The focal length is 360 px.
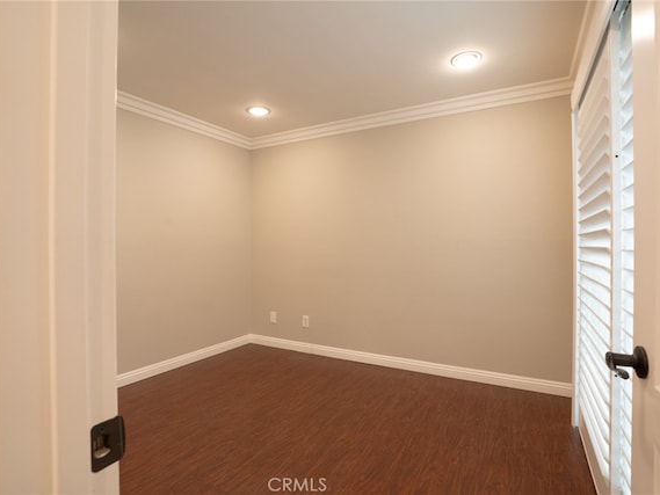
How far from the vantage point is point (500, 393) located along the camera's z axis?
113 inches

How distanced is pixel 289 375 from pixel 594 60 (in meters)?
3.08

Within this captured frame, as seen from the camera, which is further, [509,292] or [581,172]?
[509,292]

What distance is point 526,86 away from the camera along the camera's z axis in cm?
287

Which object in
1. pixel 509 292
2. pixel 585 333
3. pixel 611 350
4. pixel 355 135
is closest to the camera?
pixel 611 350

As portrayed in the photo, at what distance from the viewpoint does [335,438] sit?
7.35ft

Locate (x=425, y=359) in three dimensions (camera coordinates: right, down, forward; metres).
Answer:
(0.89, 1.05, 3.36)

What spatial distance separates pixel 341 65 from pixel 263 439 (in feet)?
8.42

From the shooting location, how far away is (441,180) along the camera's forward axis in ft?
10.7

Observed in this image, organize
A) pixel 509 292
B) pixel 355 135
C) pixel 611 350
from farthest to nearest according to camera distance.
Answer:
pixel 355 135 → pixel 509 292 → pixel 611 350

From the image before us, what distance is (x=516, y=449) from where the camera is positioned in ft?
6.94

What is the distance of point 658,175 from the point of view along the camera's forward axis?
0.79 m

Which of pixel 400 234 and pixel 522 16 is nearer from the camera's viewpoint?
pixel 522 16

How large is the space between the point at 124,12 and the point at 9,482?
7.56 ft

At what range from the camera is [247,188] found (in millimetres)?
4304

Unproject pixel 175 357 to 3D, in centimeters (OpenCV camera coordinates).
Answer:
(-150, 107, 345)

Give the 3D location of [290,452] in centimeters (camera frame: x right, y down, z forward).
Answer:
(-23, 121, 210)

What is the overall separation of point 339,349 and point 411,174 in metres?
1.94

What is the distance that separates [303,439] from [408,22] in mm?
2582

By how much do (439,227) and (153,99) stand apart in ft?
9.09

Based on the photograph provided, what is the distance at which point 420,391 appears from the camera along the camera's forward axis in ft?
9.65

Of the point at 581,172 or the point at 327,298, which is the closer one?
the point at 581,172

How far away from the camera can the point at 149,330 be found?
10.6 ft
